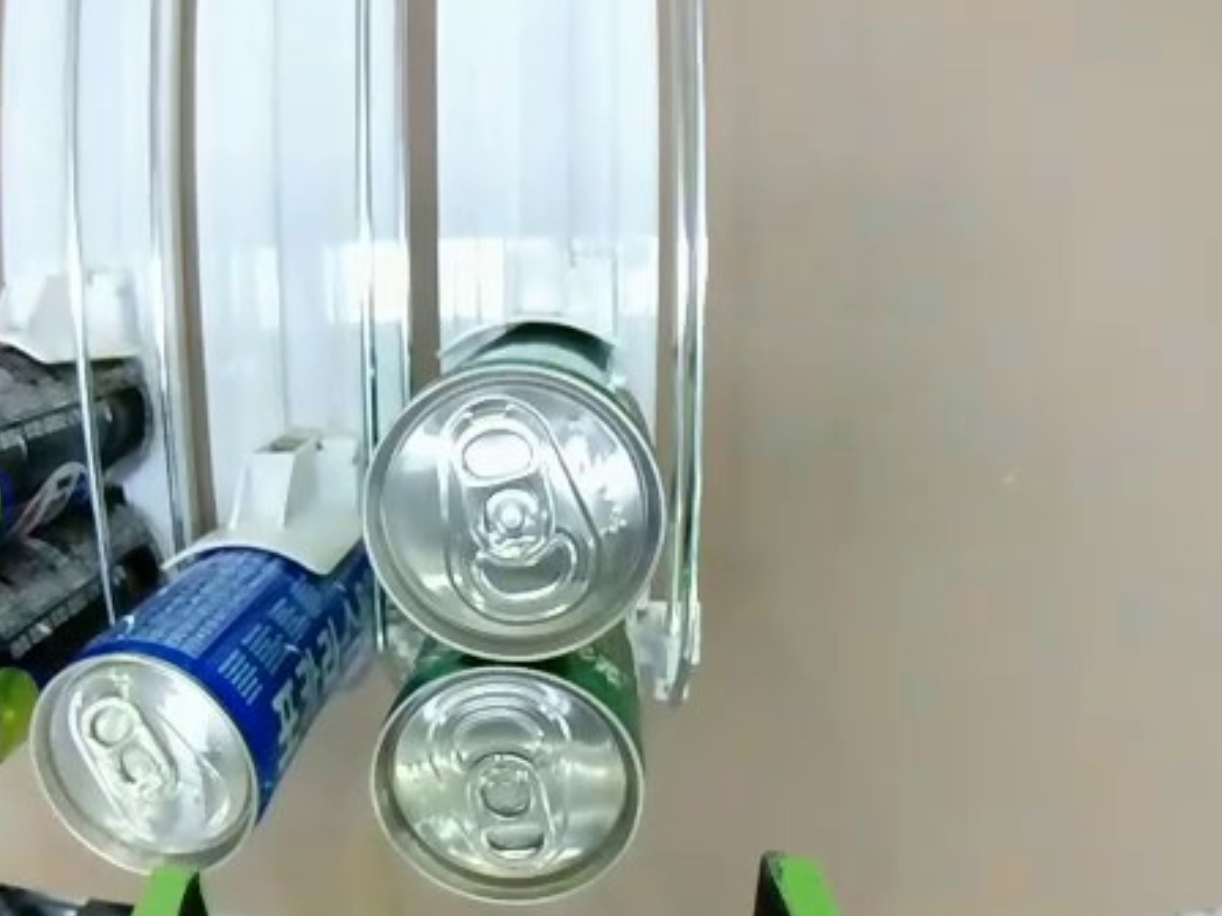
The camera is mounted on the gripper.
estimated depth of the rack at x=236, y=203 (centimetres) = 28.4
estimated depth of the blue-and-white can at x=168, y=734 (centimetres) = 18.7
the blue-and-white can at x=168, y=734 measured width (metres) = 0.045
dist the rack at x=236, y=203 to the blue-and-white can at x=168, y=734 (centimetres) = 17.5
